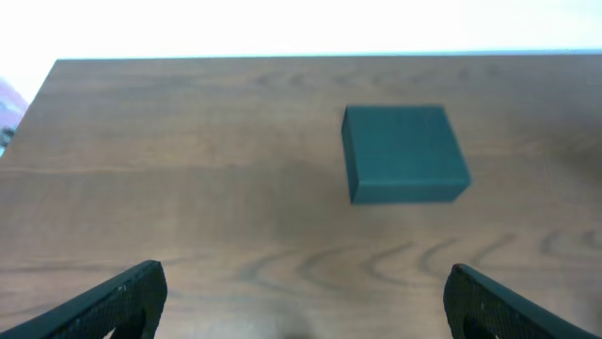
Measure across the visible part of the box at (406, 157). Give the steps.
True size ≈ 19.5 cm
Edge pixels: (405, 106), (407, 202)
Apparent size = sqrt((407 - 405)^2 + (202 - 106)^2) = 96 px
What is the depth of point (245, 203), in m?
0.580
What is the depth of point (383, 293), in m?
0.501
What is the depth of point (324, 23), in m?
0.765
